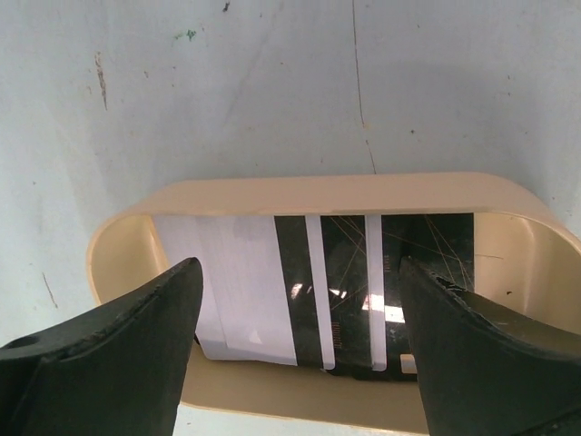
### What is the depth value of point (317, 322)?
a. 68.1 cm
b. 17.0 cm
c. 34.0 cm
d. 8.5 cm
b.

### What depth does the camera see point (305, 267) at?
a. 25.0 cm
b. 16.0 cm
b.

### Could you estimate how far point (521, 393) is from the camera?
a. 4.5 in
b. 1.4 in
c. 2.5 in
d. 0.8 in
c.

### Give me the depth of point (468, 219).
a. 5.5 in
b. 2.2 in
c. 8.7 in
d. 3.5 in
a.

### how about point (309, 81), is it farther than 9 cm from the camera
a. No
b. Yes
b.

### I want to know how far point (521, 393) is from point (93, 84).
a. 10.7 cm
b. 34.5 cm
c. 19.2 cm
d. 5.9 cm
c.

